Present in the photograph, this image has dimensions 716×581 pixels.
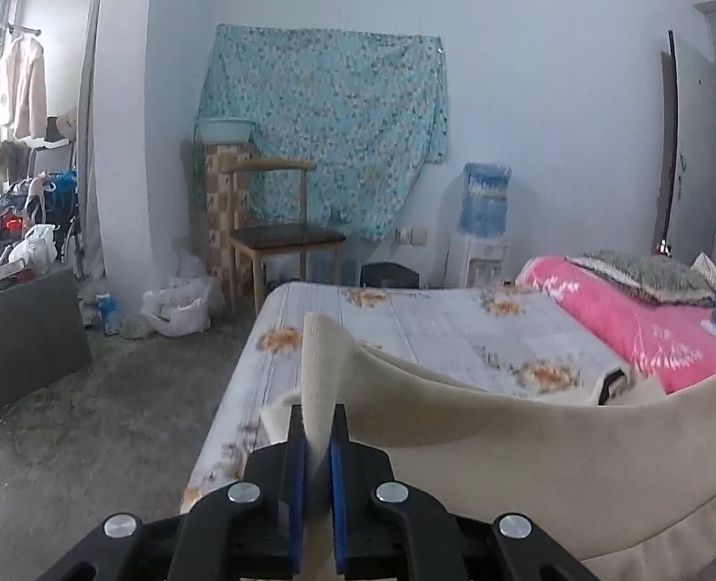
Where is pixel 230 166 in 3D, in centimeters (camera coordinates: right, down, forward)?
(-53.1, -53.9, 158.1)

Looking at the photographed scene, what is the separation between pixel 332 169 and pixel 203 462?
6.289 ft

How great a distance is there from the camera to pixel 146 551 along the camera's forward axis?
0.184ft

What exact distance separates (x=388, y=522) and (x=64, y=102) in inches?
107.64

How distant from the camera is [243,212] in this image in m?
1.967

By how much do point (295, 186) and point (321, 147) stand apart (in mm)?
251

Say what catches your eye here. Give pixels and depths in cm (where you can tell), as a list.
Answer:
- bed (443, 334): 63.8 cm
- wooden chair (279, 231): 164.2 cm
- grey box (17, 341): 97.6 cm
- water dispenser (481, 218)
- large cream garment (542, 452)

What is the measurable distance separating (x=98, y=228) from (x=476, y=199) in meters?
1.899

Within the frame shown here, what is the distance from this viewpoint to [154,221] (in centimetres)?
159.3

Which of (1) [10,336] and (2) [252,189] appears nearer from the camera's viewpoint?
(1) [10,336]

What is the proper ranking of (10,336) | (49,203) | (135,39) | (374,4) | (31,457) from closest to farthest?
(31,457), (10,336), (135,39), (49,203), (374,4)

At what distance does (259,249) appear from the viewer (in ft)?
4.662

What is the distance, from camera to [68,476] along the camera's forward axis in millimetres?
756

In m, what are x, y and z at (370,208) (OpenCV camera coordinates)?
(0.074, -0.448, 2.141)

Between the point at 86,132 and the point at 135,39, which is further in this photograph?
the point at 86,132

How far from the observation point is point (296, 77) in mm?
1897

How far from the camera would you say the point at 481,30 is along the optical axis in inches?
72.73

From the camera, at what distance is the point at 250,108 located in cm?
193.3
